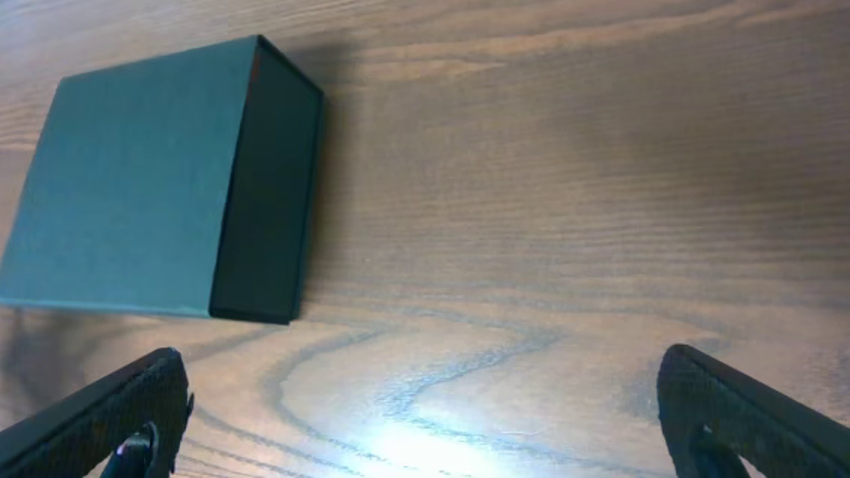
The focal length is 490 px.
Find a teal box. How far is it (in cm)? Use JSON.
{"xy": [161, 225], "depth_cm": 29.5}
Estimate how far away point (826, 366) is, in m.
0.228
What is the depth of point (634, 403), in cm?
25.3
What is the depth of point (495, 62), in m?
0.337
